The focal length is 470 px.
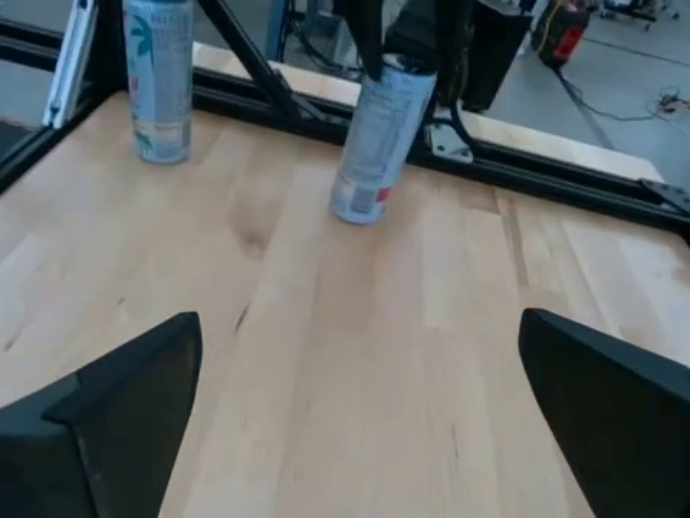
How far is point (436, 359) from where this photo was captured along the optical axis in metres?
0.370

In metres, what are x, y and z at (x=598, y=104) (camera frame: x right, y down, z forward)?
(1.693, -1.036, 3.241)

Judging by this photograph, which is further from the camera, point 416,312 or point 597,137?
point 597,137

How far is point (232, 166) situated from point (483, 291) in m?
0.282

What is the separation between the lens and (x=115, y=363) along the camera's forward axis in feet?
0.249

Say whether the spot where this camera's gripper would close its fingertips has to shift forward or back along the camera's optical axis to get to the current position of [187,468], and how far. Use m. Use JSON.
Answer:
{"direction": "forward", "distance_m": 0.156}

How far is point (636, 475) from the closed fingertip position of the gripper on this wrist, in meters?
0.057

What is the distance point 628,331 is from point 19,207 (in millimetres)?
554

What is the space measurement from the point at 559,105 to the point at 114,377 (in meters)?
3.510

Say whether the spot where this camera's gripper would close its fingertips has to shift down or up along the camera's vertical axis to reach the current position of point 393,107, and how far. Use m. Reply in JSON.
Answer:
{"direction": "up", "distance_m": 0.139}

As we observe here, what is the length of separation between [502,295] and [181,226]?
29.9cm

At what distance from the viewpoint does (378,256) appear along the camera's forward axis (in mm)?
438

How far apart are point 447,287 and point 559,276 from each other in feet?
0.433

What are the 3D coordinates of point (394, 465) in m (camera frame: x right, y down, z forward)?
(0.031, 0.132, 0.300)

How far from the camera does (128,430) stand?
7.2cm

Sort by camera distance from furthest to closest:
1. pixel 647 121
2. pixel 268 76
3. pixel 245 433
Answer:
pixel 647 121 → pixel 268 76 → pixel 245 433

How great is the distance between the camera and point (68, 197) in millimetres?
394

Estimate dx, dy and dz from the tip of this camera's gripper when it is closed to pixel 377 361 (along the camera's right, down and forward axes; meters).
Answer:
(0.022, 0.059, 0.244)

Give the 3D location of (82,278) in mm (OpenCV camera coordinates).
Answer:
(-200, 15, 339)

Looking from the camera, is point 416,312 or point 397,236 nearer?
point 416,312

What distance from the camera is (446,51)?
396mm

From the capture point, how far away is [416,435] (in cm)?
32.0

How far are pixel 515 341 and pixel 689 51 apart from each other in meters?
5.063

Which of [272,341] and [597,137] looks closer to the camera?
[272,341]

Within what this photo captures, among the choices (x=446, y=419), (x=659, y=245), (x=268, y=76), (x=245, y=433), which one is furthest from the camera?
(x=659, y=245)

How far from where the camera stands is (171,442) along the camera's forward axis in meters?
0.089

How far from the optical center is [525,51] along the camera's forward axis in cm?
373.7
